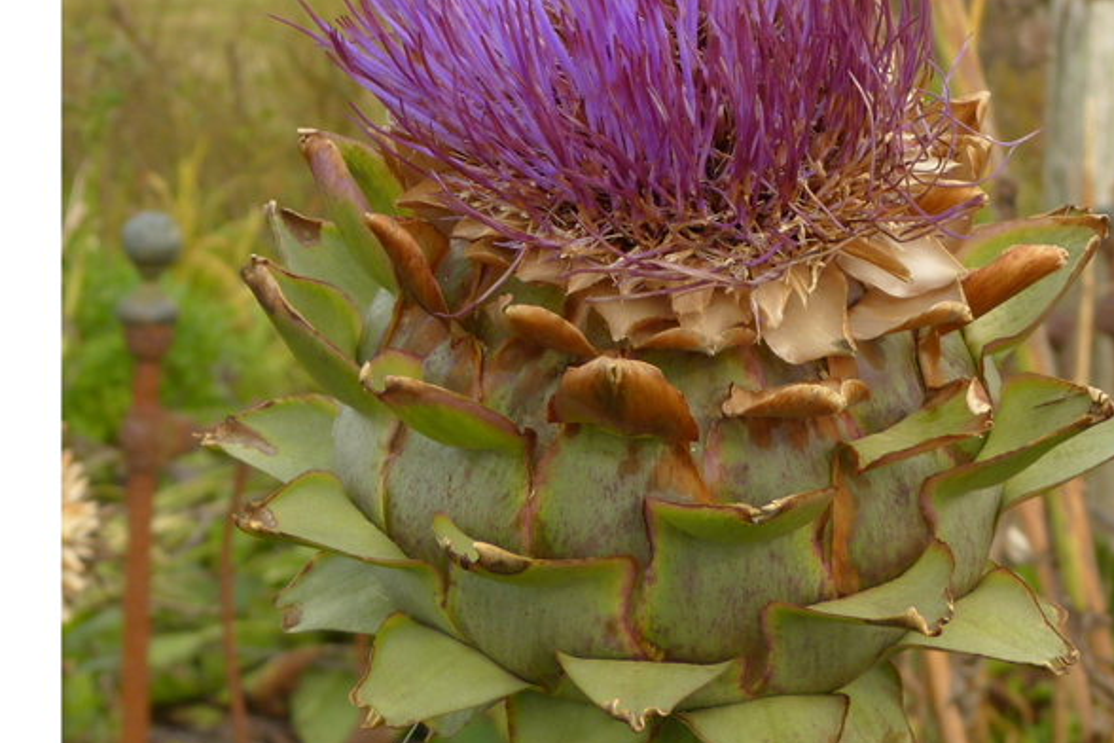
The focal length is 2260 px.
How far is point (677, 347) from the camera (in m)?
0.33
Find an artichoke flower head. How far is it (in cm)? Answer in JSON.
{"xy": [658, 326], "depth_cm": 33.5}
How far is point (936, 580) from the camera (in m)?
0.33
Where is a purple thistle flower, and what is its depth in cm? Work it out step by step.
Position in the image: (645, 52)
Edges: (304, 6), (952, 131)
Span in pixels = √((952 - 304)² + (131 - 6)²) = 660 px
Actual span ≈ 9.9 cm
Depth = focal length · actual span / span in pixels = 2260 · 9.9 / 660 = 33.9 cm
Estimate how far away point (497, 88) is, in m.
0.34
